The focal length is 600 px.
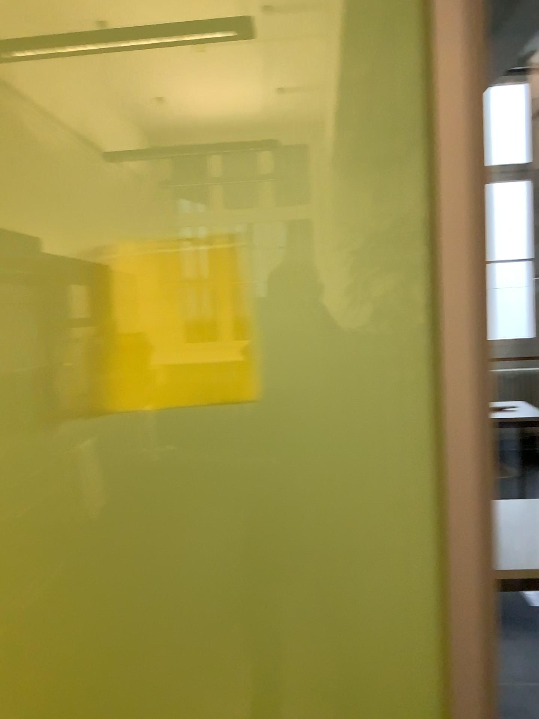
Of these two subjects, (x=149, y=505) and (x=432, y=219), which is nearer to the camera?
(x=432, y=219)

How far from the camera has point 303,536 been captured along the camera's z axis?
0.81m

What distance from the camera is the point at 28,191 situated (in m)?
0.80

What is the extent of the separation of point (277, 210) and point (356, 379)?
0.24 meters

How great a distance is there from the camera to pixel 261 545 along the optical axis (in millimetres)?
817

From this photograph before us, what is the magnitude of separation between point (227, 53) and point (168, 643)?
0.80 m

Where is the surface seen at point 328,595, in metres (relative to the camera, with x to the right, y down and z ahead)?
(0.08, 0.33, 0.81)

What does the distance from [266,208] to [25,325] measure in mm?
361

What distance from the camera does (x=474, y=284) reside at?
2.43 feet

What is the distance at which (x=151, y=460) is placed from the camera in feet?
2.69

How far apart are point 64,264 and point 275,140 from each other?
12.8 inches

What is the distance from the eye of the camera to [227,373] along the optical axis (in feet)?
2.64

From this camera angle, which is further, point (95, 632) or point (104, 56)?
point (95, 632)

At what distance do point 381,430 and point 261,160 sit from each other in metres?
0.39

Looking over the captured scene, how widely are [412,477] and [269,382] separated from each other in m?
0.23

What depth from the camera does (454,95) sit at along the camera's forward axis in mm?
736

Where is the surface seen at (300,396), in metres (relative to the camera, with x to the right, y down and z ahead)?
(0.04, 0.06, 0.80)

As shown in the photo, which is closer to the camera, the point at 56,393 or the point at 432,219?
the point at 432,219

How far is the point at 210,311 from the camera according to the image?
800 mm

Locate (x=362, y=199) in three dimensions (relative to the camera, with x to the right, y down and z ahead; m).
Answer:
(0.12, -0.20, 0.77)

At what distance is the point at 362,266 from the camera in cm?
77
